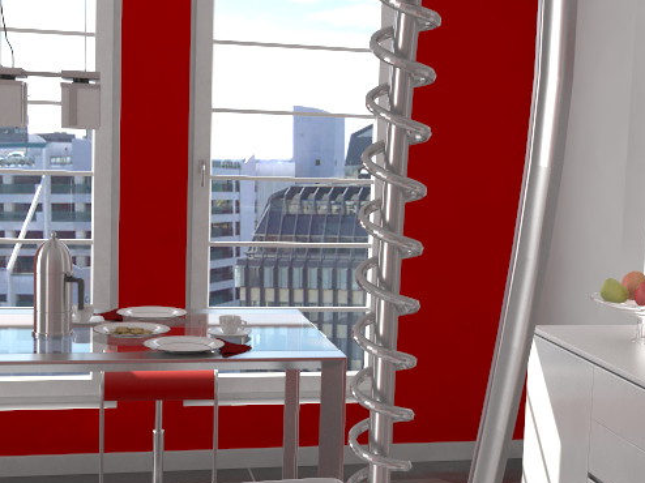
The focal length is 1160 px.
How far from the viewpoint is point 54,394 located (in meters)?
5.38

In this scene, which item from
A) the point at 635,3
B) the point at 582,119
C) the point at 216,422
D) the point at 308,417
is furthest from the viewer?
the point at 308,417

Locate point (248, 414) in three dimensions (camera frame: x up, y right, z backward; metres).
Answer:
(-0.81, -0.34, -5.45)

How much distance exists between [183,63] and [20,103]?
2.16 metres

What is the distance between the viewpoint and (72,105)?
314 cm

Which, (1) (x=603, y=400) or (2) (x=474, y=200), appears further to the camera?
(2) (x=474, y=200)

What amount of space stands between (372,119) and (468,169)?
514mm

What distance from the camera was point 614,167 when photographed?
4767 mm

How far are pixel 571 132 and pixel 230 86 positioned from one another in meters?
1.58

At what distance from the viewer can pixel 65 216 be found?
5.32 m

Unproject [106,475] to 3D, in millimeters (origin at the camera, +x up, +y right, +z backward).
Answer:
(-1059, -972, -5297)

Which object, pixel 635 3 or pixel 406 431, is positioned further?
pixel 406 431

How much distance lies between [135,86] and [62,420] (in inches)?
60.3

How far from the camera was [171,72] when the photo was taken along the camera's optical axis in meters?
5.22

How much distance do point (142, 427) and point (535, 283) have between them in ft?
16.8

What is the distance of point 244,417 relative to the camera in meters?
5.44

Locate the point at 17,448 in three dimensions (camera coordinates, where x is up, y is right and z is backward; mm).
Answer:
(-924, -1355, -5266)

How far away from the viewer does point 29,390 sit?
17.6 ft

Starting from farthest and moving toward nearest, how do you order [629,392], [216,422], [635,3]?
1. [635,3]
2. [216,422]
3. [629,392]

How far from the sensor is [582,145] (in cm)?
509

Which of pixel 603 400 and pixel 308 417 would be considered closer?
pixel 603 400

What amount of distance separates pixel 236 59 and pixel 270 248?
0.89 m

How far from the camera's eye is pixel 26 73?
3.18 metres
